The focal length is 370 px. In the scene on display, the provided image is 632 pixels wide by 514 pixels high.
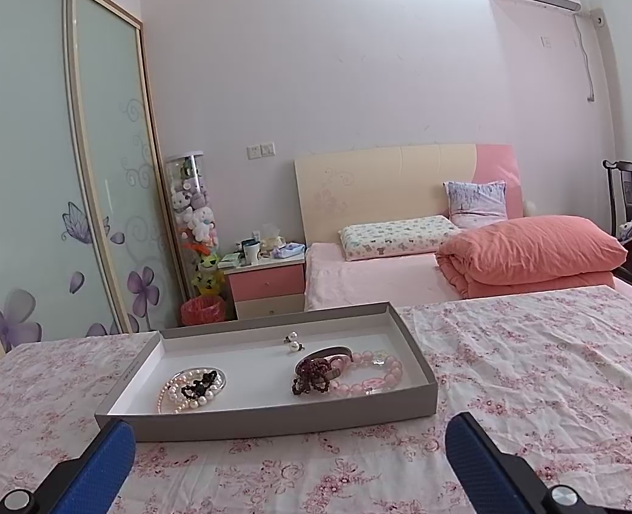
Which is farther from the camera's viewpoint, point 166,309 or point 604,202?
point 604,202

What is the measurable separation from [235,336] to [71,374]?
263 mm

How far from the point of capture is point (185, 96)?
7.223 feet

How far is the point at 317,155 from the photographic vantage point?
2.252 metres

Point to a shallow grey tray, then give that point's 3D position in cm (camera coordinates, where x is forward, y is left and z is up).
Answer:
(268, 424), at (29.2, 3.9, -14.0)

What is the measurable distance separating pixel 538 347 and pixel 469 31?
2.525 m

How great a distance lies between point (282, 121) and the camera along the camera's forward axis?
2253 mm

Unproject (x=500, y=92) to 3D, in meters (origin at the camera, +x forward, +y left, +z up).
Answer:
(2.179, -1.261, 1.166)

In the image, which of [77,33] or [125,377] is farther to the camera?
[77,33]

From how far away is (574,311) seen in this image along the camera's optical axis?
1.483 ft

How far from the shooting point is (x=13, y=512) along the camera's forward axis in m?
0.043

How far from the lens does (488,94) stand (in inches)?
86.14

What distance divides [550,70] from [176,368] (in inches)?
117.98

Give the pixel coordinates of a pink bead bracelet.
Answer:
[374,375]

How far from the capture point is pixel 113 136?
5.703ft

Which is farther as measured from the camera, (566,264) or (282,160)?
(282,160)

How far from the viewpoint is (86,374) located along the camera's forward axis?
44.3cm

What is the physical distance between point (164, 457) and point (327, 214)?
208.0 centimetres

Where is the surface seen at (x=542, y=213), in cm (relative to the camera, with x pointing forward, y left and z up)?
(235.8, -164.1, 37.0)
